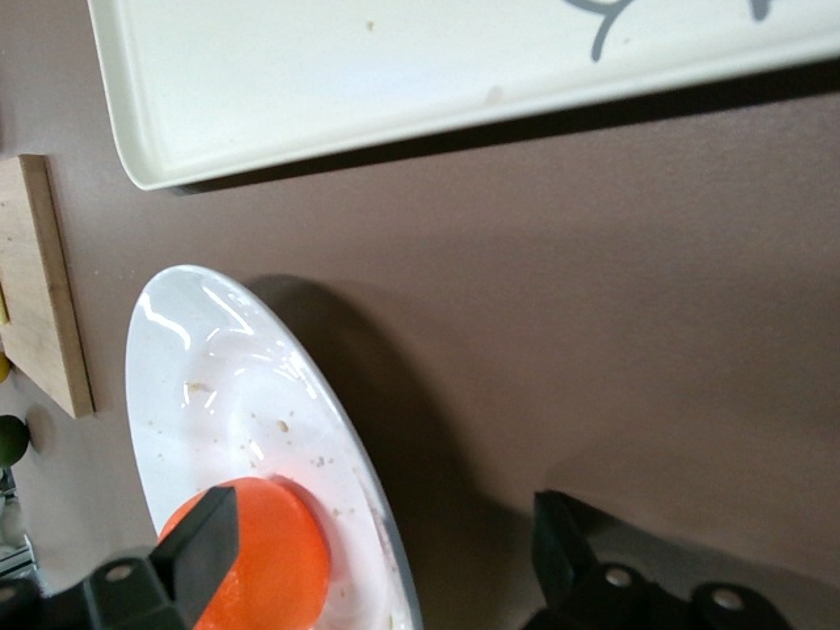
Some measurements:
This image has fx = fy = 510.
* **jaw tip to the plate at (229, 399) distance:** 11cm.
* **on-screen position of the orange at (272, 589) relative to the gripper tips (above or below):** Below.
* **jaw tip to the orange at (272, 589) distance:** 6cm.
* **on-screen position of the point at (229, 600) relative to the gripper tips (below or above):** Below.
